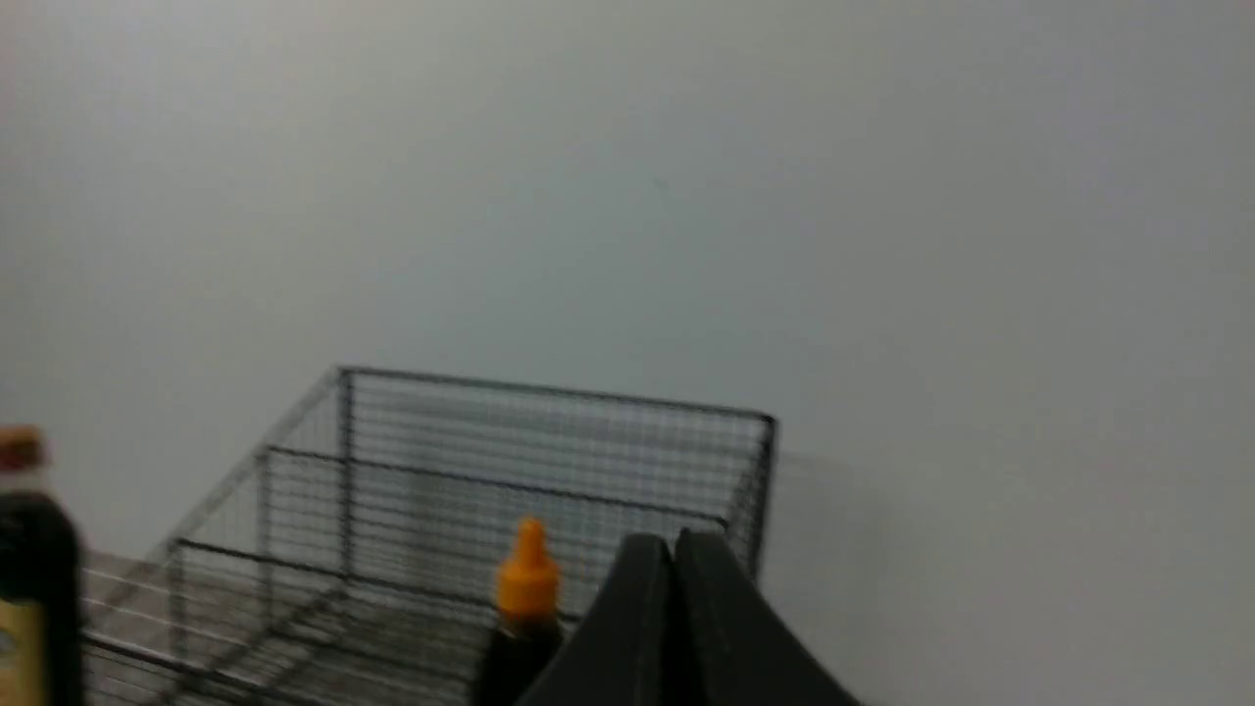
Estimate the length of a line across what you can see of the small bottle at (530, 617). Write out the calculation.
True span: about 3.2 cm
Opposite edges: (498, 610), (558, 624)
Apparent span = sqrt((558 - 498)^2 + (624 - 610)^2) = 62 px
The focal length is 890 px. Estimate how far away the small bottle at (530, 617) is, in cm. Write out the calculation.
Distance = focal length * true span / apparent span = 890 * 3.2 / 62 = 45.9 cm
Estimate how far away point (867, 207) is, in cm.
59.9
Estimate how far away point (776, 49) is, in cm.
59.7
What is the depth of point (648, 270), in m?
0.664
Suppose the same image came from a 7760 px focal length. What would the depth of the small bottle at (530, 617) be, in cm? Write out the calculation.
Distance = focal length * true span / apparent span = 7760 * 3.2 / 62 = 400.5 cm
